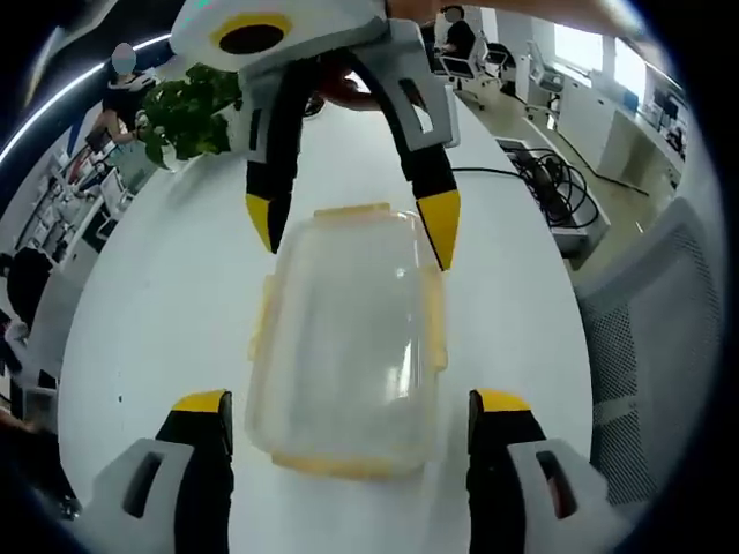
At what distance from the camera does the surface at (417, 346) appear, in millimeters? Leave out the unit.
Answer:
193
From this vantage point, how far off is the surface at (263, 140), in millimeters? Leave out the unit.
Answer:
116
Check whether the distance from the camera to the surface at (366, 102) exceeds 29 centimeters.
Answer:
Nope
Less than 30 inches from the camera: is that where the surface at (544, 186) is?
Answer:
Yep
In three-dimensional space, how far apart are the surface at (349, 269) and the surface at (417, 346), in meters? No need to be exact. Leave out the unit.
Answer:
0.10
